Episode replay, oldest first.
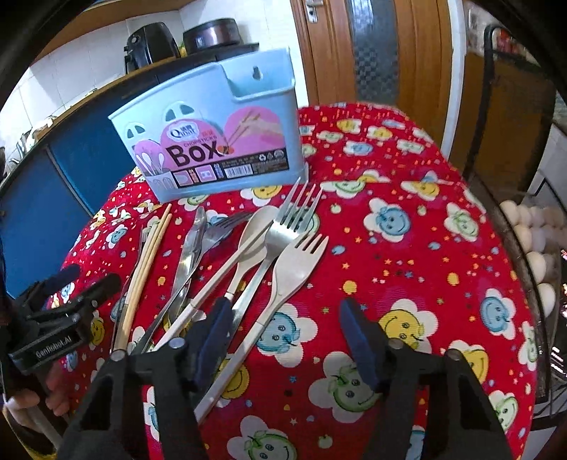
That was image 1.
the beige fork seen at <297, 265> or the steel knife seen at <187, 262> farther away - the steel knife
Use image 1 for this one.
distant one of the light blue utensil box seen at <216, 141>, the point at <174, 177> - the point at <174, 177>
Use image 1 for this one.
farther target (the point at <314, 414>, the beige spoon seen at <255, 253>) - the beige spoon seen at <255, 253>
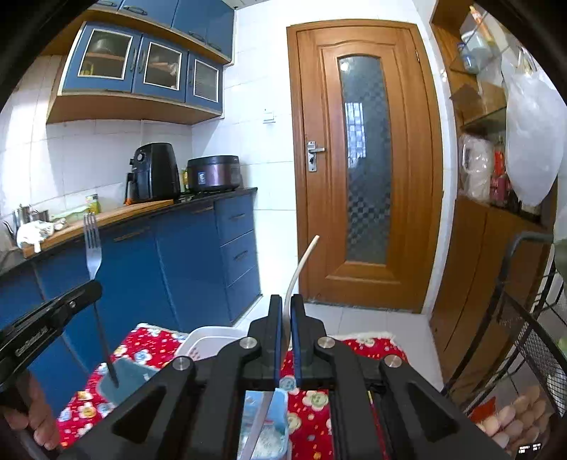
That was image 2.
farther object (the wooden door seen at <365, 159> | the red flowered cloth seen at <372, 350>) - the wooden door
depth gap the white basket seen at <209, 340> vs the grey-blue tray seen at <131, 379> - 14.4 centimetres
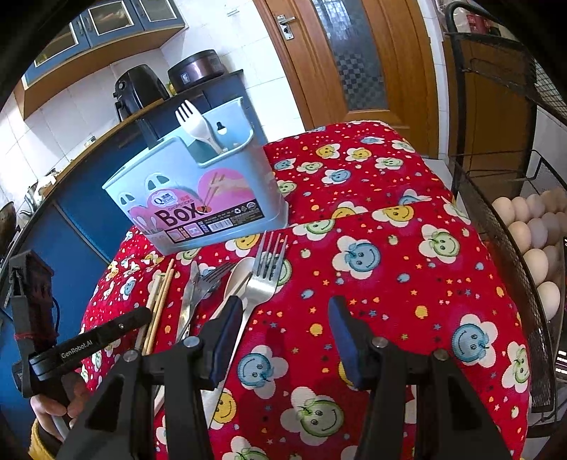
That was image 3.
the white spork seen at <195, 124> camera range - 19.1 centimetres
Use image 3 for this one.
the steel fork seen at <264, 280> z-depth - 18.3 centimetres
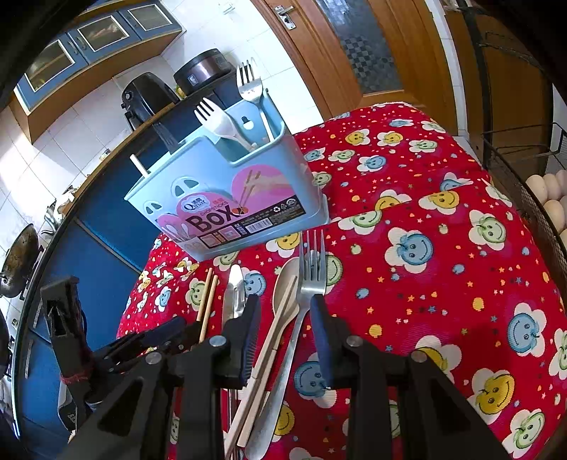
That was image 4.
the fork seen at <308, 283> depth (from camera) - 17.1 centimetres
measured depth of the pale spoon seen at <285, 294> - 17.1 centimetres
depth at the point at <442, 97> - 75.2 centimetres
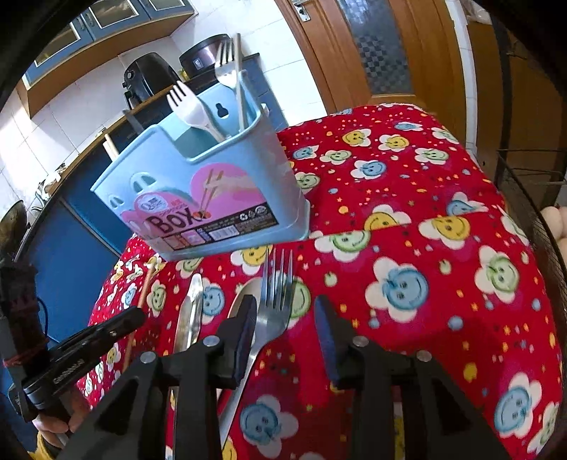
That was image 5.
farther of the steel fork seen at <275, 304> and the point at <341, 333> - the steel fork seen at <275, 304>
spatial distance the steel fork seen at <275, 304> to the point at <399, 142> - 22.6 centimetres
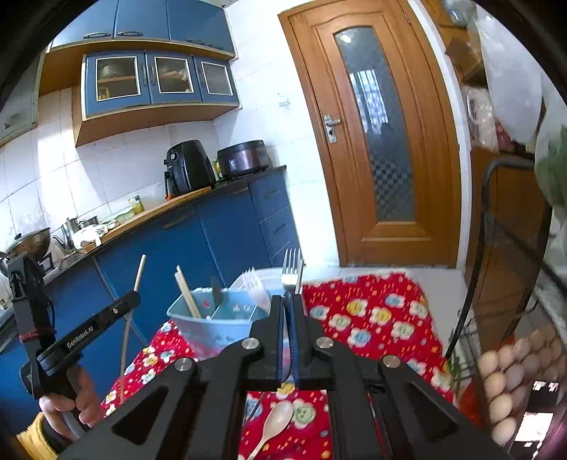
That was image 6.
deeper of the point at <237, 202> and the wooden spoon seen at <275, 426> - the point at <237, 202>
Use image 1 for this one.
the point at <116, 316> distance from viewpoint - 14.1 centimetres
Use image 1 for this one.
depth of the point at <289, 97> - 14.4 centimetres
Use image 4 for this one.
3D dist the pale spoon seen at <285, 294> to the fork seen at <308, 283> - 2.0 centimetres
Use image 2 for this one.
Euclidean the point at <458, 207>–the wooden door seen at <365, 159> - 56.7 centimetres
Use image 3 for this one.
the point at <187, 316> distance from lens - 18.6 centimetres
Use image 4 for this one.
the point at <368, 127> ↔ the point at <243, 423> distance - 38.7 centimetres
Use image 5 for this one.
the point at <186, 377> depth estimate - 5.7 centimetres
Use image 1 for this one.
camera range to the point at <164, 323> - 13.4 centimetres
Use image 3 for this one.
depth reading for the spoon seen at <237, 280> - 19.0 centimetres
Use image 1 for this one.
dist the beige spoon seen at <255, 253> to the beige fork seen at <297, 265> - 3.5 centimetres
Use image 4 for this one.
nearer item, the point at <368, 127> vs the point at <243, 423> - the point at <243, 423>
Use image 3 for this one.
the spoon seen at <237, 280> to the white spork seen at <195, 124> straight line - 16.9 centimetres
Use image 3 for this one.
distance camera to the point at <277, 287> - 17.8 centimetres
